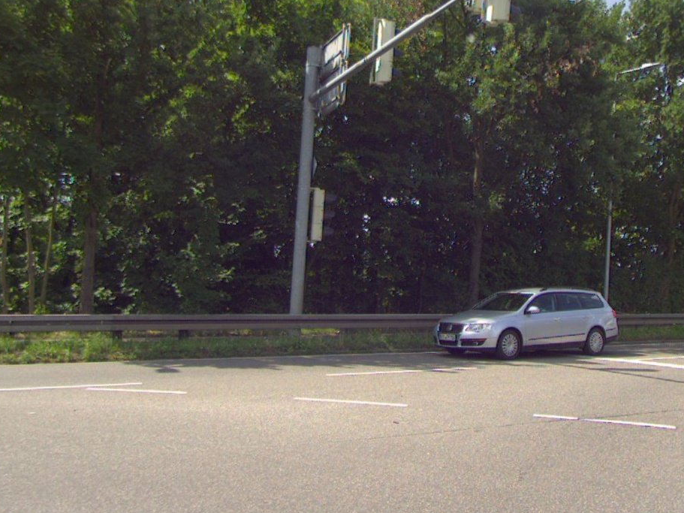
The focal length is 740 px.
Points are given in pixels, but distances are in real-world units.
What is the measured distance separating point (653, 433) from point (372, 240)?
16.3 m

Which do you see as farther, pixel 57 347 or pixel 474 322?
pixel 474 322

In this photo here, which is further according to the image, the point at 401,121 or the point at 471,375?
the point at 401,121

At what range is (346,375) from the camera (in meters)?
11.0

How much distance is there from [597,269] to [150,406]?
23.3m

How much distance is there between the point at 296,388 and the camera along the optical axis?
9633 mm

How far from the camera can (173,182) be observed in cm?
1878

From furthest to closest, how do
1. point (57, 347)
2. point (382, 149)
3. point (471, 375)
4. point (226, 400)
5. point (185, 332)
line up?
point (382, 149) > point (185, 332) > point (57, 347) > point (471, 375) > point (226, 400)

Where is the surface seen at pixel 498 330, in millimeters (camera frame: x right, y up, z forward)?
(3262, -1492, 15303)

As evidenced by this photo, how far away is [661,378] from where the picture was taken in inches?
445

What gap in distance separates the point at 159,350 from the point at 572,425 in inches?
350

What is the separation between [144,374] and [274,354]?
150 inches

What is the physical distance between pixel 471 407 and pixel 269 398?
2346 millimetres

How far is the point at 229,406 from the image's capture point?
322 inches

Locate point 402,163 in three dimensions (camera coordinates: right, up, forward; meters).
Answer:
(1.87, 2.80, 23.28)

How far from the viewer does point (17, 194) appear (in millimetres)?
17039

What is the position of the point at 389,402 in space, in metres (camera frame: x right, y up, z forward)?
(0.56, -1.65, 8.63)

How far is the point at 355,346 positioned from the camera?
53.3ft

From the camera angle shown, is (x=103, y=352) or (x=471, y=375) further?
(x=103, y=352)

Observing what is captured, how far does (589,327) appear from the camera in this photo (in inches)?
661

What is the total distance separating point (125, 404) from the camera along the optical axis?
8.16 metres

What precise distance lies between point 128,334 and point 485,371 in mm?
8560

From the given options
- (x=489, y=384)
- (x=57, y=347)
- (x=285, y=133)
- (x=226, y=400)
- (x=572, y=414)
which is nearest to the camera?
(x=572, y=414)
